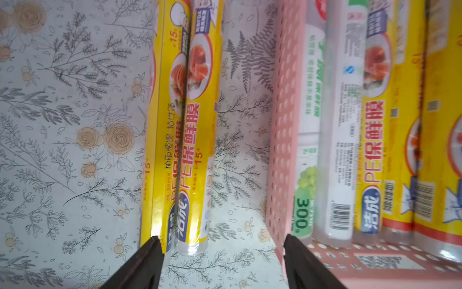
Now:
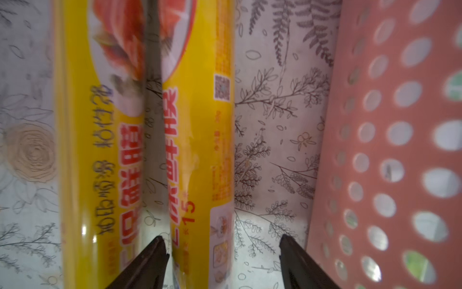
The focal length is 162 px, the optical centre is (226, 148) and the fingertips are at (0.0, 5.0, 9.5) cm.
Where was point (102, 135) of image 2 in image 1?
[170, 123]
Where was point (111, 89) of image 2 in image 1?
[174, 105]
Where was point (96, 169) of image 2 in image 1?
[166, 137]
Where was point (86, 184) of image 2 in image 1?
[162, 143]
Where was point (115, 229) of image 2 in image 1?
[171, 167]
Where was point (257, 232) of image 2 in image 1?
[238, 183]
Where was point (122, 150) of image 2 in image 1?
[176, 131]
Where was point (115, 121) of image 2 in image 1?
[174, 118]
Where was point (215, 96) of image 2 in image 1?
[214, 110]
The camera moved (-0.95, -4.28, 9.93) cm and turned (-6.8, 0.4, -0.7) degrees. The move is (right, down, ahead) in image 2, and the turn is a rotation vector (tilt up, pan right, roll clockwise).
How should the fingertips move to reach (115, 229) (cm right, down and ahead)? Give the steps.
In image 1: (171, 167)
Lens distortion: small
Corrected for the turn = (171, 167) rotated by (6.8, -0.4, 0.7) degrees = (170, 147)
Shift in y = 147 − 229 = -82 px
Pixels from centre = 147 − 148 = -1 px
Depth = (focal length × move down − pixels from centre × move ahead) ÷ shift = (162 × (-4.28) − (-1) × 9.93) ÷ (-82) = (-693.36 − (-9.93)) ÷ (-82) = -683.43 ÷ (-82) = 8.3 cm
Right of the camera ≈ -5.7 cm
Down from the camera ≈ 3.9 cm
Offset = (right, down, depth) − fingertips = (-5.7, 3.9, 8.3) − (0.0, 5.0, 9.5) = (-5.7, -1.1, -1.2) cm
Between the fingers? no
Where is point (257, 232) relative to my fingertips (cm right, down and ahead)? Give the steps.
In image 1: (238, 183)
Lens distortion: small
Corrected for the turn = (238, 183) rotated by (6.8, -0.4, 0.7) degrees = (236, 163)
Shift in y = 163 − 232 = -69 px
Pixels from centre = 163 − 148 = 15 px
Depth = (focal length × move down − pixels from centre × move ahead) ÷ shift = (162 × (-4.28) − 15 × 9.93) ÷ (-69) = (-693.36 − 148.95) ÷ (-69) = -842.31 ÷ (-69) = 12.2 cm
Right of the camera ≈ 2.4 cm
Down from the camera ≈ 5.9 cm
Offset = (right, down, depth) − fingertips = (2.4, 5.9, 12.2) − (0.0, 5.0, 9.5) = (2.4, 0.9, 2.7) cm
Between the fingers? no
